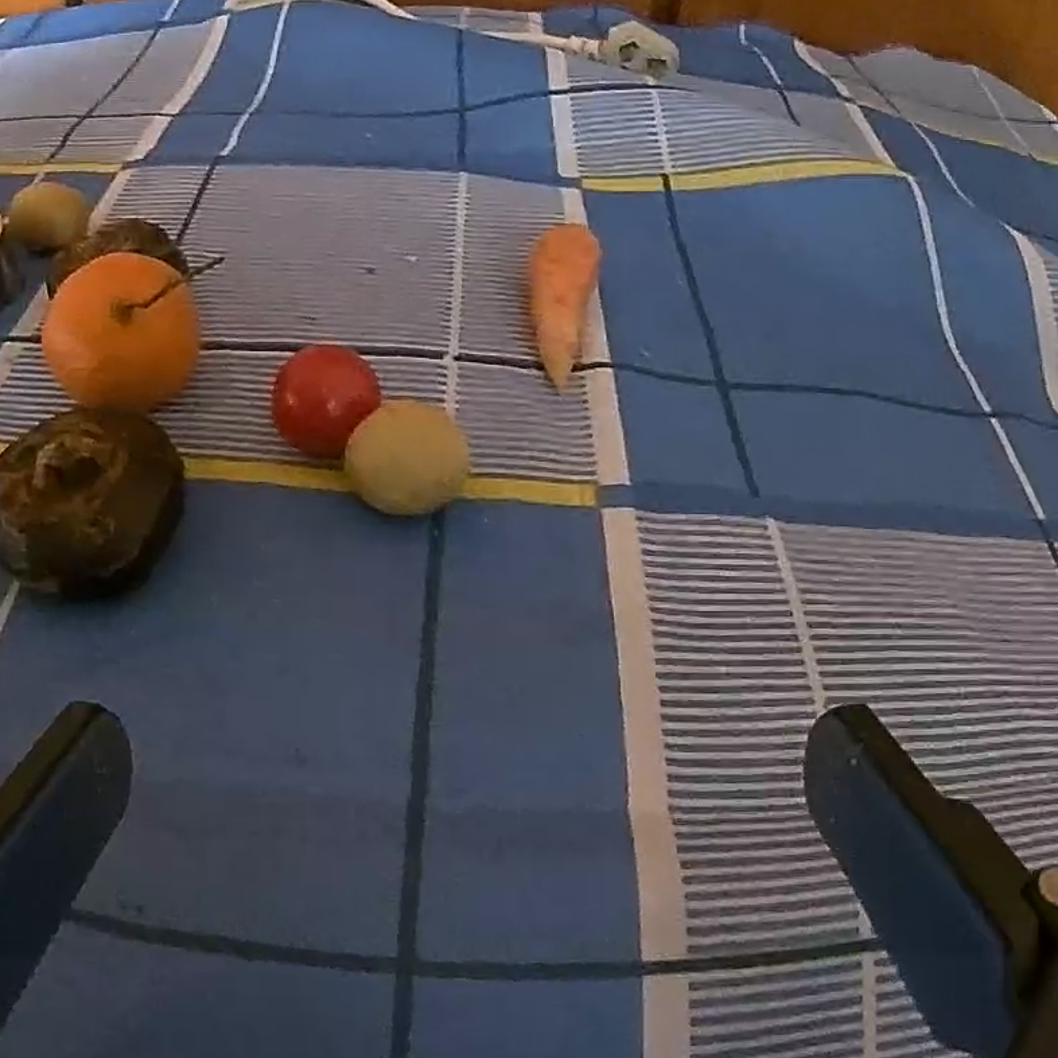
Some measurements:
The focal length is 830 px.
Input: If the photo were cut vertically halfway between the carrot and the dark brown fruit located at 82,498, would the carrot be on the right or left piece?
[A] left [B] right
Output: B
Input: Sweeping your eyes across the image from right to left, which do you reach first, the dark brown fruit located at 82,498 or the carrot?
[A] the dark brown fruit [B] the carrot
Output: B
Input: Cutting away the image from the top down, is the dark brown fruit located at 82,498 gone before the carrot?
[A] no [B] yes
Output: A
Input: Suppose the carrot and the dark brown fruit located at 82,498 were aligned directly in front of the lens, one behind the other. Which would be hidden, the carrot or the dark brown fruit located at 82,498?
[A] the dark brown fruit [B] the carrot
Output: B
